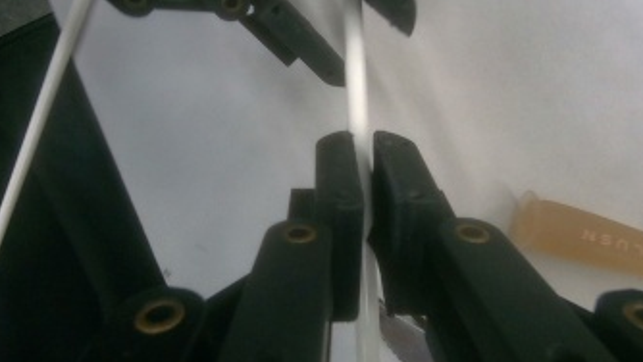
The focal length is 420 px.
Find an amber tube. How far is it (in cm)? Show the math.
Position in the image: (559, 230)
Opposite edges: (620, 269), (631, 229)
Span in the image = √((631 - 620)² + (269 - 229)²) = 41 px
Real span ≈ 1.4 cm
Depth = focal length × real span / span in the image = 420 × 1.4 / 41 = 14.3 cm
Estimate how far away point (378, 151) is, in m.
0.091
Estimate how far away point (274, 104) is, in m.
0.170
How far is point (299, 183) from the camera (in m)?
0.164
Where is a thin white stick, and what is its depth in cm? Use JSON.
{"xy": [79, 6], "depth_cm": 18.7}
